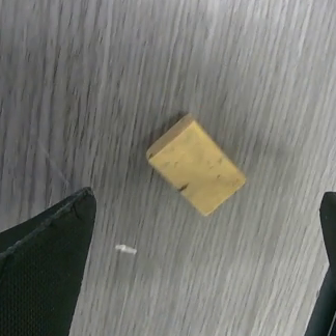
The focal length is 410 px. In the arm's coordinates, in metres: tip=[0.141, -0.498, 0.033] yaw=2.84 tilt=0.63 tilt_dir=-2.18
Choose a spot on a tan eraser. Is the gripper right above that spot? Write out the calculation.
Tan eraser: at (196, 164)
Where the gripper would land: (209, 193)
Gap right in the picture ≈ -0.005 m
Gap up in the picture ≈ 0.012 m
Picture right, in the arm's axes = (cos(yaw), sin(yaw)) = (cos(2.84), sin(2.84)) = (-0.955, 0.297)
Picture up, in the arm's axes = (-sin(yaw), cos(yaw)) = (-0.297, -0.955)
Move = gap right × picture right + gap up × picture up = -0.005 × (-0.955, 0.297) + 0.012 × (-0.297, -0.955) = (0.001, -0.013) m
Goal = tip + move = (0.141, -0.498) + (0.001, -0.013) = (0.142, -0.511) m
Distance to move = √(0.001² + (-0.013)²) = 0.013 m
Lined up (within 0.02 m)? 0.013 < 0.02, so yes
